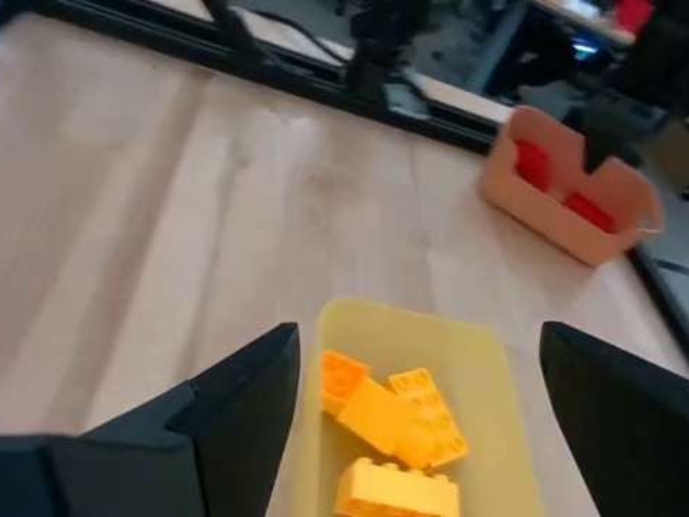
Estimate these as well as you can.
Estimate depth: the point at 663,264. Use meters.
About 2.311 m.
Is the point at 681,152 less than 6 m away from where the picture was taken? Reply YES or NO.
YES.
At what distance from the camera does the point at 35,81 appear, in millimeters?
About 414 mm.
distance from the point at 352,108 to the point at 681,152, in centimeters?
About 345.5 cm.
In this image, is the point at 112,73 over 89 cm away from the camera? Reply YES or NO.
NO.
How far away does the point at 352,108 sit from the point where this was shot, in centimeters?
About 55.8 cm.
